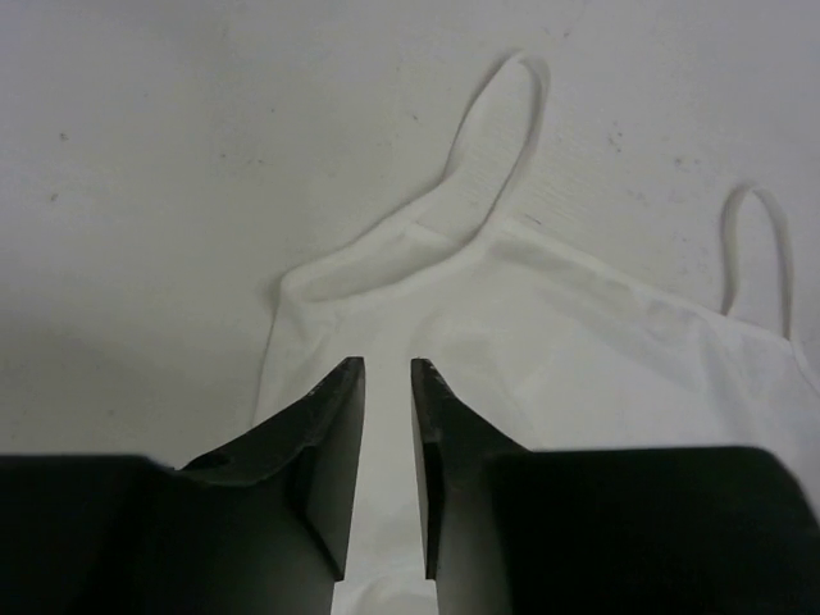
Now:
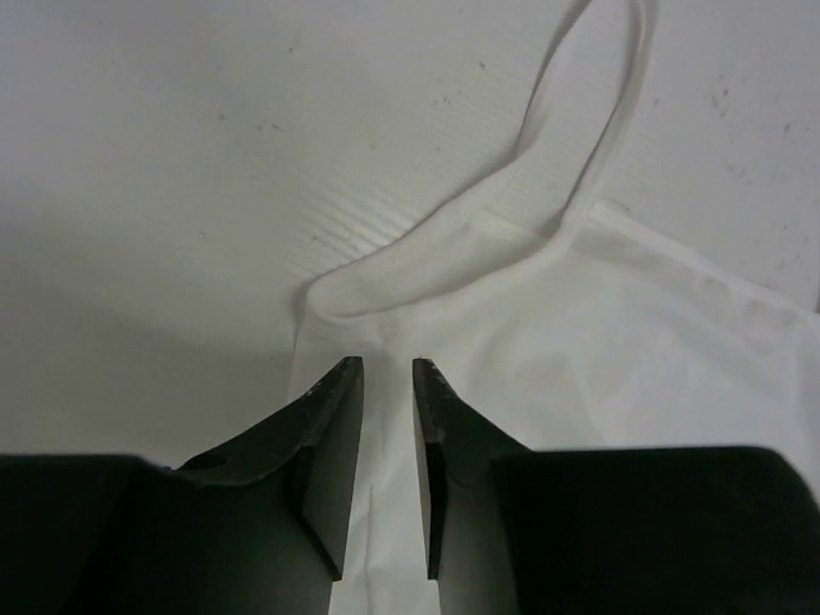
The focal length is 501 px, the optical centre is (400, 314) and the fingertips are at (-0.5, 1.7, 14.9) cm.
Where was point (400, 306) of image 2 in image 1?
[352, 295]
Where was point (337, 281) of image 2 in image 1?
[304, 274]
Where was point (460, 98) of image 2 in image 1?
[399, 139]
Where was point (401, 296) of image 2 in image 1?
[353, 287]
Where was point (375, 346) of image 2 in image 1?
[332, 327]
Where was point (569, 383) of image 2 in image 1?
[490, 363]
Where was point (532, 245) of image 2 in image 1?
[455, 250]
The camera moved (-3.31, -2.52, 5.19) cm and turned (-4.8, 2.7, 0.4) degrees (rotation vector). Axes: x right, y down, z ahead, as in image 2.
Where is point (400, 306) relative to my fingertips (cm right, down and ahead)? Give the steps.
In image 1: (352, 295)
Lens distortion: small
Without the rotation = (352, 295) rotated by (4.8, -2.7, -0.4) degrees = (327, 253)
Disparity in x = 327 - 400 = -73 px
Pixels from centre = 327 - 400 = -73 px
Depth = (focal length × move right - pixels from centre × move ahead) / disparity = (501 × (-3.31) - (-73) × 5.19) / (-73) = (-1658.31 - (-378.87)) / (-73) = -1279.44 / (-73) = 17.5 cm
Right of the camera = (x - centre x) × depth / focal length = (400 - 400) × 17.5 / 501 = 0.0 cm
Down from the camera = (y - centre y) × depth / focal length = (306 - 314) × 17.5 / 501 = -0.3 cm
From the fingertips = (right, down, depth) - fingertips = (0.0, -0.3, 17.5) - (-0.5, 1.7, 14.9) = (0.5, -2.0, 2.6) cm
Between the fingers? no
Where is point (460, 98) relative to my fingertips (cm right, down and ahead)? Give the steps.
In image 1: (399, 139)
Lens distortion: small
Without the rotation = (399, 139) rotated by (4.8, -2.7, -0.4) degrees = (374, 90)
Disparity in x = 374 - 460 = -86 px
Pixels from centre = 374 - 400 = -26 px
Depth = (focal length × move right - pixels from centre × move ahead) / disparity = (501 × (-3.31) - (-26) × 5.19) / (-86) = (-1658.31 - (-134.94)) / (-86) = -1523.37 / (-86) = 17.7 cm
Right of the camera = (x - centre x) × depth / focal length = (460 - 400) × 17.7 / 501 = 2.1 cm
Down from the camera = (y - centre y) × depth / focal length = (98 - 314) × 17.7 / 501 = -7.6 cm
From the fingertips = (right, down, depth) - fingertips = (2.1, -7.6, 17.7) - (-0.5, 1.7, 14.9) = (2.6, -9.3, 2.8) cm
Between the fingers? no
